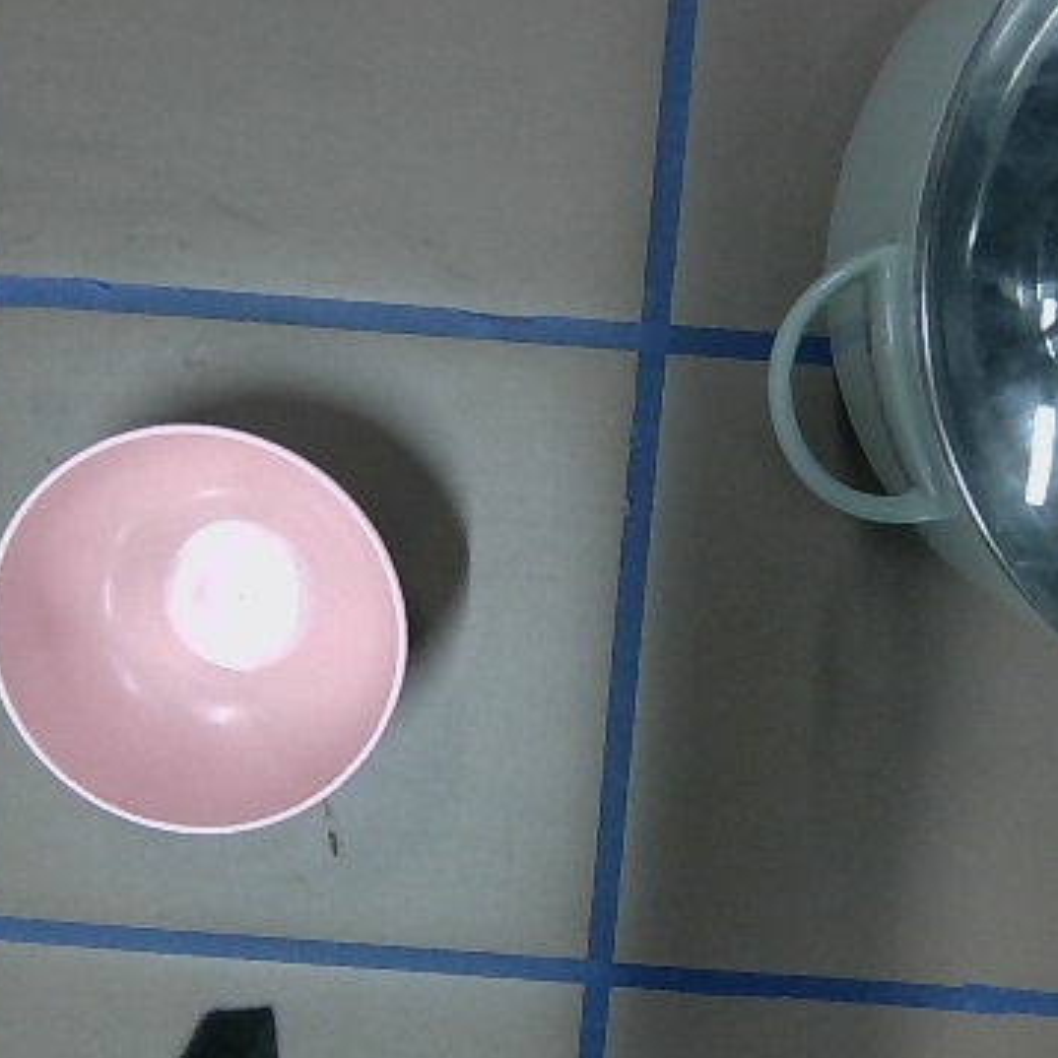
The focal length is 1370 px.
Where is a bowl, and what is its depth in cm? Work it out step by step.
Position in the image: (193, 595)
Opposite edges: (196, 427), (196, 831)
Size in the image = 831 - 427 = 404 px
Actual size: about 13.2 cm
Depth = focal length * actual size / size in the image = 1370 * 13.2 / 404 = 44.8 cm
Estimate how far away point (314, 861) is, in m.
0.51
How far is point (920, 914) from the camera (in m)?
0.51
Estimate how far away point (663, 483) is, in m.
0.48
